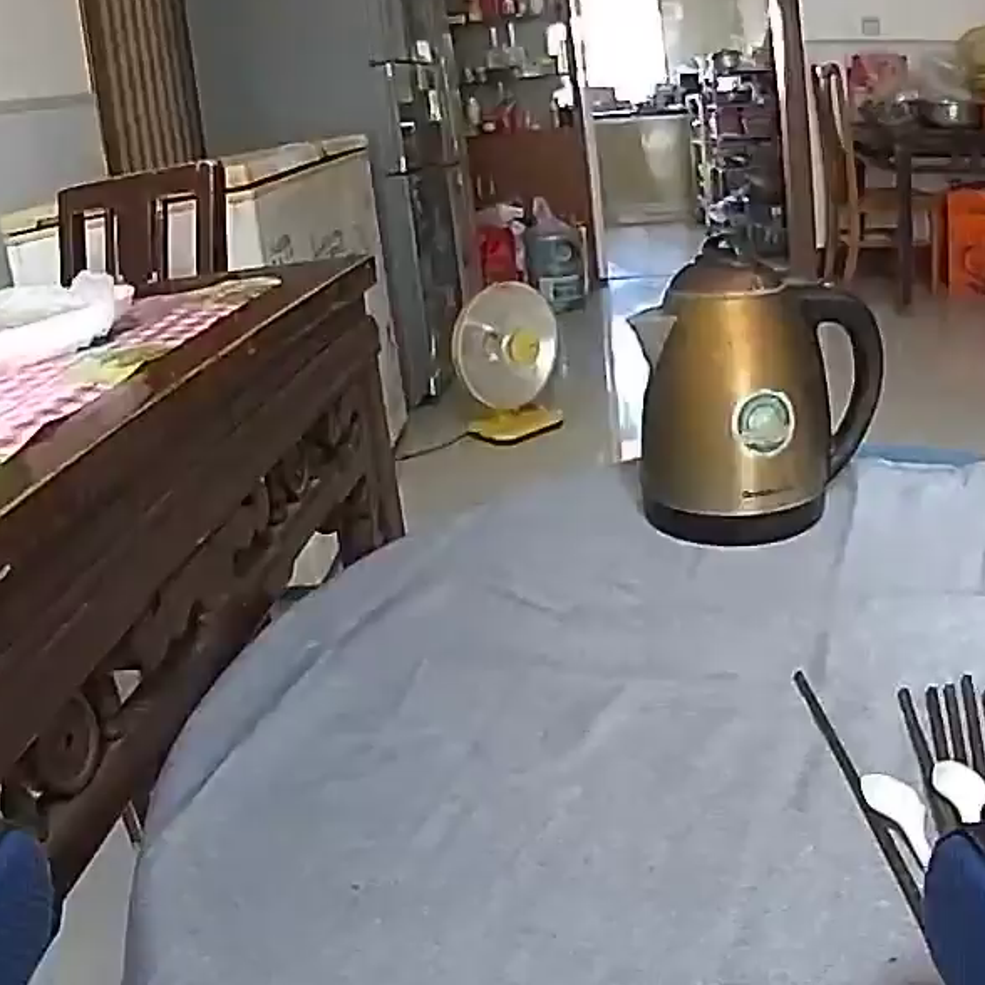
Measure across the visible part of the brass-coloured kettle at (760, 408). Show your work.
Physical size ≈ 22.1 cm
Edge pixels: (751, 259), (769, 540)
Size in the image = √((769 - 751)² + (540 - 259)²) = 282 px
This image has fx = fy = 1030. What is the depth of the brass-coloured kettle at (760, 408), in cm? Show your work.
Distance = focal length · physical size / size in the image = 1030 · 22.1 / 282 = 80.7 cm
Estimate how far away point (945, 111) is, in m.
3.643
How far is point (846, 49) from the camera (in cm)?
419.0
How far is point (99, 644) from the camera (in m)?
0.565
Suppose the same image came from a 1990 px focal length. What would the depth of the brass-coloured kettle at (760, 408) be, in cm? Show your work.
Distance = focal length · physical size / size in the image = 1990 · 22.1 / 282 = 156.0 cm
